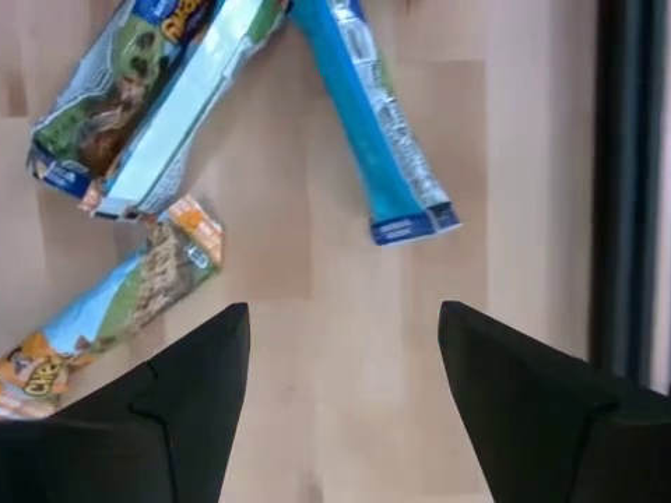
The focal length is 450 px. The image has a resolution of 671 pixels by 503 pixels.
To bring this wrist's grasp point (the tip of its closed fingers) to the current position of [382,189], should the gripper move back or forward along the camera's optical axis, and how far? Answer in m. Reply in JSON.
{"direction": "forward", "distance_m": 0.094}

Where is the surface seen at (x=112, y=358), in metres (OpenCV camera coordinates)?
(-0.112, 0.054, 0.223)

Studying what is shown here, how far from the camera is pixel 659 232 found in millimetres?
222

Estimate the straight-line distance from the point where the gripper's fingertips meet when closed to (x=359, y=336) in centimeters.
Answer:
12.4

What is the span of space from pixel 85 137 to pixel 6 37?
0.072 m

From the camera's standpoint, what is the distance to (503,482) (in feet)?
0.271

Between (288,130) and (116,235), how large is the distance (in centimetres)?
9.8

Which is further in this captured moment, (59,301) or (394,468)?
(394,468)

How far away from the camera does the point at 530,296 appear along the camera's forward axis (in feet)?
0.769

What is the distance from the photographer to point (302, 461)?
0.237m

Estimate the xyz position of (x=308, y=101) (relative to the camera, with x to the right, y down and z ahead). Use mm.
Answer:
(-13, -71, 215)

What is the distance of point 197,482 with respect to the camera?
0.069 metres

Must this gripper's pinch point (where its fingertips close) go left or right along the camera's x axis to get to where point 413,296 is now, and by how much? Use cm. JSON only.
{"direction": "right", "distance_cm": 3.4}

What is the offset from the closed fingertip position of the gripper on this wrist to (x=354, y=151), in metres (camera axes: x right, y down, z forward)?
(0.003, -0.062, 0.093)

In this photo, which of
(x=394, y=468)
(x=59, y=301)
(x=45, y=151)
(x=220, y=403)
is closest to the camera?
(x=220, y=403)

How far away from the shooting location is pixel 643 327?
22.7 cm

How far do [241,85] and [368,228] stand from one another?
9.1 centimetres

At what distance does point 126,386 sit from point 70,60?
0.662 feet

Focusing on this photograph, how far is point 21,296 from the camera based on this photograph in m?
0.216

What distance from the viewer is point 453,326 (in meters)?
0.101

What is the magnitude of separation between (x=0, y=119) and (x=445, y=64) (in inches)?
8.37

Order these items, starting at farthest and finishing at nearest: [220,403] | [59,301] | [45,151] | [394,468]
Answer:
[394,468] → [59,301] → [45,151] → [220,403]

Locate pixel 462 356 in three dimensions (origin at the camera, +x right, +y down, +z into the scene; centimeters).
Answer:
(2.6, 2.2, 9.7)

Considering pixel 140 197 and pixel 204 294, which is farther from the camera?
pixel 204 294

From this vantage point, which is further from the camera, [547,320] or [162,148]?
[547,320]

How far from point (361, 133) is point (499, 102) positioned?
7.5cm

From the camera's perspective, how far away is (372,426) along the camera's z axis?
23.8cm
